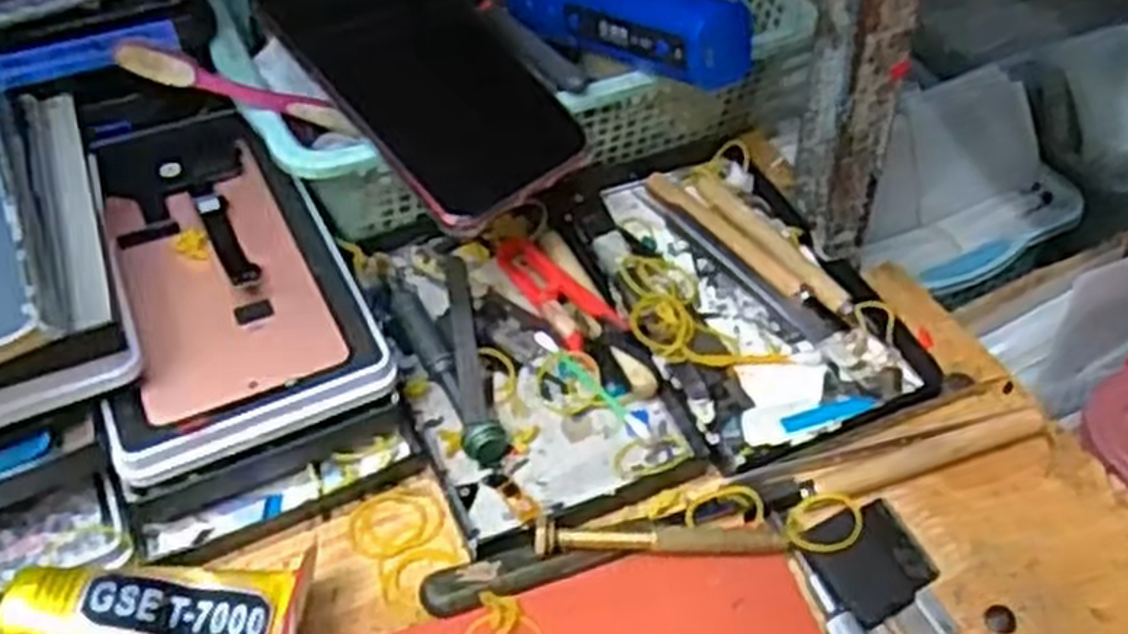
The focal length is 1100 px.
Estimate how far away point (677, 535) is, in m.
0.39
